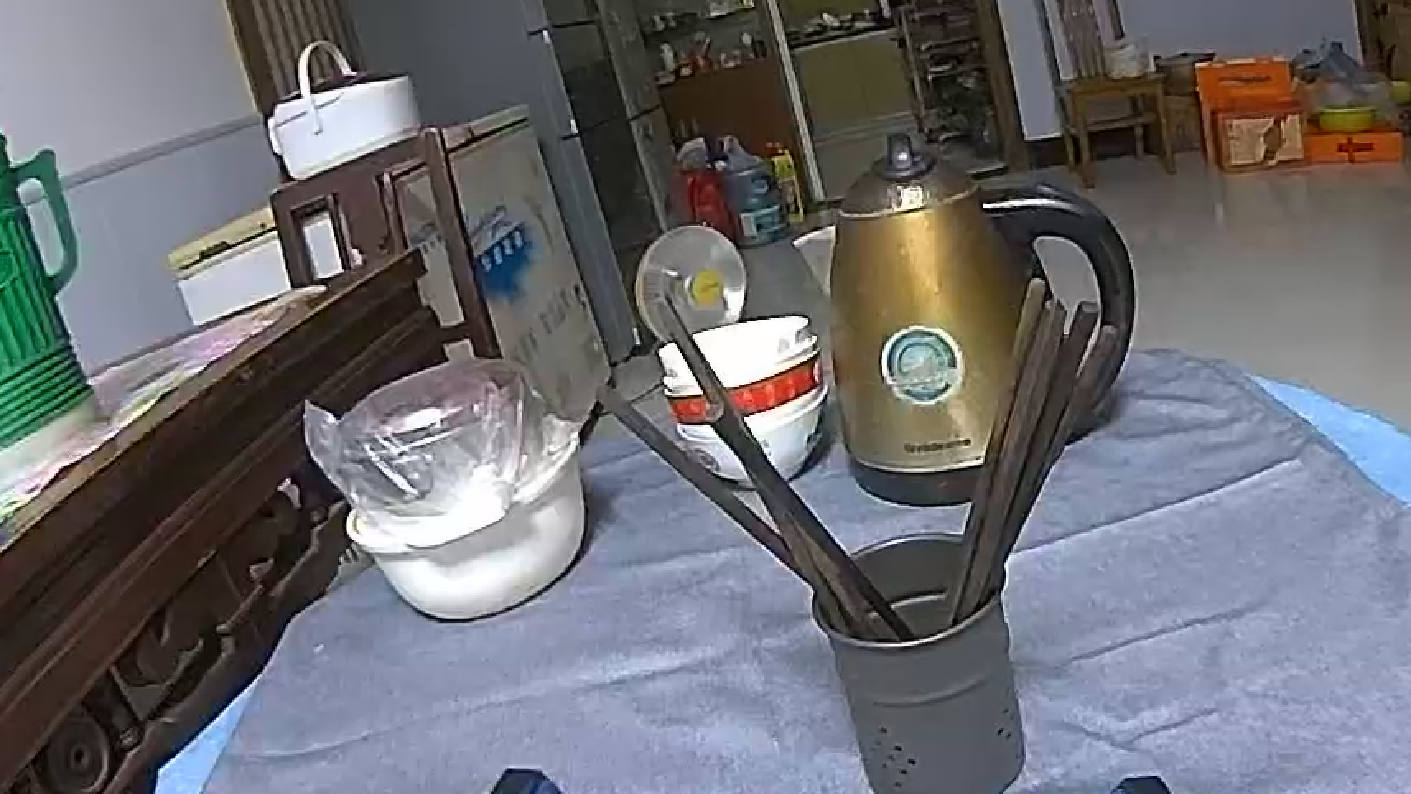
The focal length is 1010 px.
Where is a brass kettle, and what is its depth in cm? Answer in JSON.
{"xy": [939, 330], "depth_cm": 62.2}
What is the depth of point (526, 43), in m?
2.69
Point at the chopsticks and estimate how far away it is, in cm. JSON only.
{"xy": [1019, 437], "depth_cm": 33.0}
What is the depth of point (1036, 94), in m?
4.39
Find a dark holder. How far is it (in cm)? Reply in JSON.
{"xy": [926, 677], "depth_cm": 39.0}
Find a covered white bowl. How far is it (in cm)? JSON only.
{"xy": [470, 495], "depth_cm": 63.0}
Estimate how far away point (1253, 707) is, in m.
0.44
